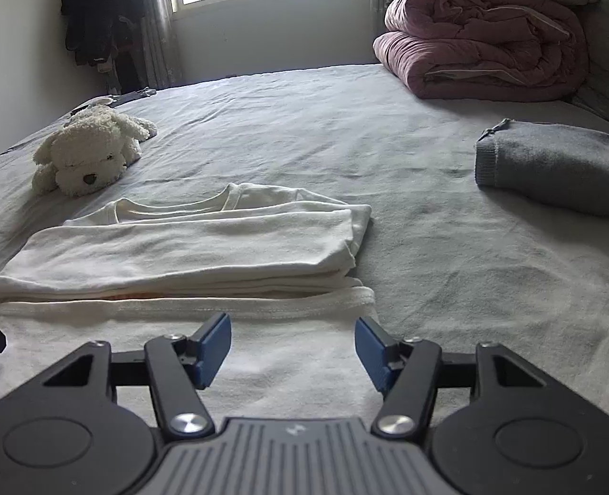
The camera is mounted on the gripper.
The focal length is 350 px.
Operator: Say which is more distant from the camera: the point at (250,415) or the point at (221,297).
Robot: The point at (221,297)
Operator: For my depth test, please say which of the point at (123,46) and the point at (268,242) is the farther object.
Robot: The point at (123,46)
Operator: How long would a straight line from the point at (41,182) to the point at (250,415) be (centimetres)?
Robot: Roughly 55.7 cm
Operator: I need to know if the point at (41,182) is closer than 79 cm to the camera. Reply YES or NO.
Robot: YES
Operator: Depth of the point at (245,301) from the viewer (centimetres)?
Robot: Roughly 22.4 cm
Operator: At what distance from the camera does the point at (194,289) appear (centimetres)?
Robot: Roughly 24.5 cm
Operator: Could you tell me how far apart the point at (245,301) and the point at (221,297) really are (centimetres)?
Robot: Roughly 3.0 cm
